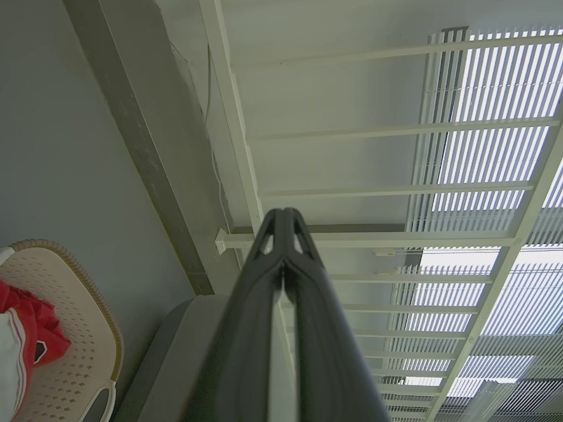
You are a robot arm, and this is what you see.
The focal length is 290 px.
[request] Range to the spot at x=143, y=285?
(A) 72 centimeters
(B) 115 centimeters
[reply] (A)
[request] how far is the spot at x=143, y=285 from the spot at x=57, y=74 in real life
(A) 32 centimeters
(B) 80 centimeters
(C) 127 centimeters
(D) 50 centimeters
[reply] (D)
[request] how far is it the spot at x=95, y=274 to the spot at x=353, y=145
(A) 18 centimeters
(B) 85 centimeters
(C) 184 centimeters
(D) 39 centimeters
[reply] (B)
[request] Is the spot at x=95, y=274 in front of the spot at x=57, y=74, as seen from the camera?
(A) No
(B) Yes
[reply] (A)
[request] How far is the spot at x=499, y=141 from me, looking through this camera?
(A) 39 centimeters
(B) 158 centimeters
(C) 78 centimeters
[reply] (C)
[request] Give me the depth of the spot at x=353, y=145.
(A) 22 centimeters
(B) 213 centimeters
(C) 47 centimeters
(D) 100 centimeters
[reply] (D)
